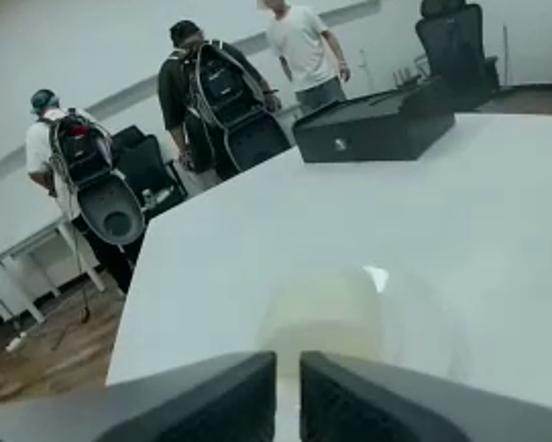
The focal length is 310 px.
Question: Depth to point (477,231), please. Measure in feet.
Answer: Looks like 0.7 feet.

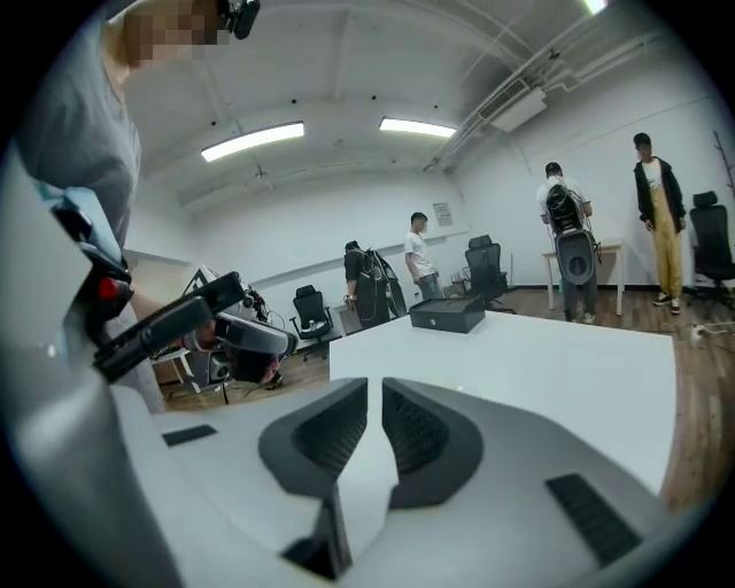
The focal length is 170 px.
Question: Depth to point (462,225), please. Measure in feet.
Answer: Looks like 11.5 feet.

